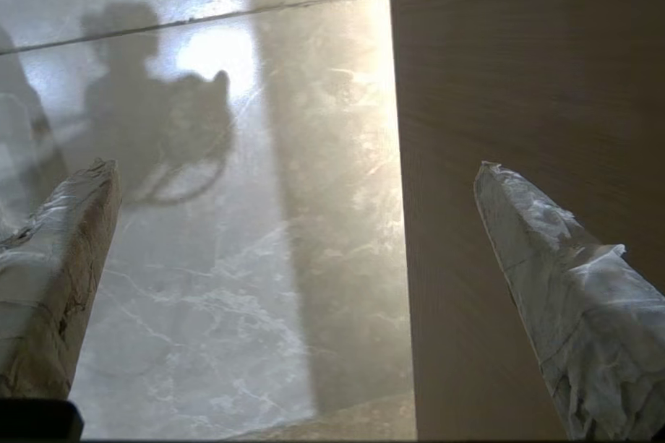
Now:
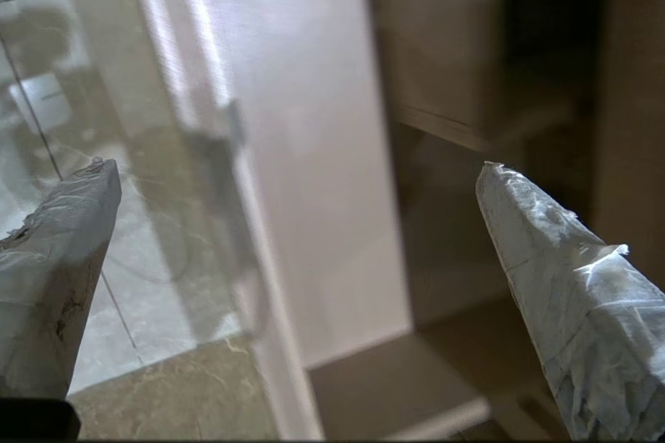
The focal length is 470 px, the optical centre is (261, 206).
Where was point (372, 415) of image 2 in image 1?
out of view
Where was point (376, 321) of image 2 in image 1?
out of view
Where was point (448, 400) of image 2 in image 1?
out of view
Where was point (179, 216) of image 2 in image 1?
[142, 313]
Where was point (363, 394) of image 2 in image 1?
out of view
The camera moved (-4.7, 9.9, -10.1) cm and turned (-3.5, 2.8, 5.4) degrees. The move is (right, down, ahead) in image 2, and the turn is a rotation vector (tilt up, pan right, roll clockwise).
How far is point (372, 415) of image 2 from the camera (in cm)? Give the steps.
Same point in image 1: out of view, so can't triangulate
Depth by eye ≈ 44.8 cm
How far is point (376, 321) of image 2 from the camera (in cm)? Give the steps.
Same point in image 1: out of view, so can't triangulate
Depth by eye ≈ 51.0 cm
